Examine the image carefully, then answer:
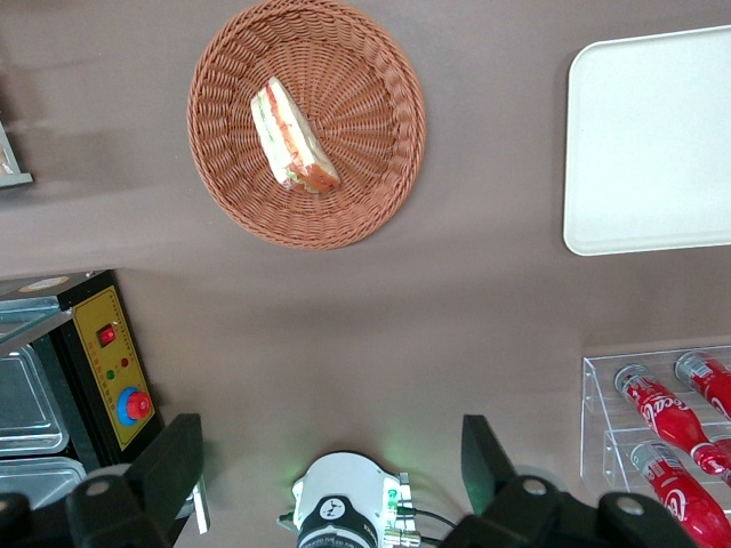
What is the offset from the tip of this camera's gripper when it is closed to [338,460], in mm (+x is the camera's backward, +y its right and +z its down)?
(-559, -37, 243)

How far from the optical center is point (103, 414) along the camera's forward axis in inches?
24.33

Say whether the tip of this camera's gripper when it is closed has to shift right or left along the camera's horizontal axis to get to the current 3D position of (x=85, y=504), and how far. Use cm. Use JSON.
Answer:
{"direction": "left", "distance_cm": 5.2}

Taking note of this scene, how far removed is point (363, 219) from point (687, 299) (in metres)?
0.472

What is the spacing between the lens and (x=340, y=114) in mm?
568

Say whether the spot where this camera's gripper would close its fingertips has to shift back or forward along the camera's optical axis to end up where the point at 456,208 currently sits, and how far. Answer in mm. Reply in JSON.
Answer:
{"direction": "forward", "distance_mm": 440}

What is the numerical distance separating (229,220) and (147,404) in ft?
1.067

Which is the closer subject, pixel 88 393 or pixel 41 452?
pixel 88 393

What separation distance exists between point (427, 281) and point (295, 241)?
7.78 inches

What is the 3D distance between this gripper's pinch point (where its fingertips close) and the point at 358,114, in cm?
48.2

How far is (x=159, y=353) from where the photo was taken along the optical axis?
714 millimetres

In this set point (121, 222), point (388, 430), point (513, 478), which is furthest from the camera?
point (388, 430)

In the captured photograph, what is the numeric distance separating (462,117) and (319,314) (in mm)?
342

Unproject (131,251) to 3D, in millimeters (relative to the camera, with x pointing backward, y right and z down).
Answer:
(-659, -354, -42)

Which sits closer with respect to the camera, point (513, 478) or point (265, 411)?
point (513, 478)

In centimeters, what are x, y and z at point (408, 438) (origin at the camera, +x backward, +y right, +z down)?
(-73.4, 6.6, 26.4)

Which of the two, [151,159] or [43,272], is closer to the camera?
[151,159]

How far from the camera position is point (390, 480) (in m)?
0.738

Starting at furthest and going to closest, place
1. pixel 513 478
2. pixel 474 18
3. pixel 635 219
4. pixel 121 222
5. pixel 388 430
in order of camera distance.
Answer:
pixel 388 430
pixel 121 222
pixel 635 219
pixel 474 18
pixel 513 478

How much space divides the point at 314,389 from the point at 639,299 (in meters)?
0.504

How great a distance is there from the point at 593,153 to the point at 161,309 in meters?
0.658

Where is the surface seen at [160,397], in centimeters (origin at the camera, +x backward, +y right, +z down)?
(-74.3, -35.1, 19.9)

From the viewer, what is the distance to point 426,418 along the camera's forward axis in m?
0.718

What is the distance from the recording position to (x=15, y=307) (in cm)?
56.8

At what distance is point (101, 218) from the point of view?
2.119ft

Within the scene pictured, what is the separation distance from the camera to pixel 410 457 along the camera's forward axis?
29.39 inches

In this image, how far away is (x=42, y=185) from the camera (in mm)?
635
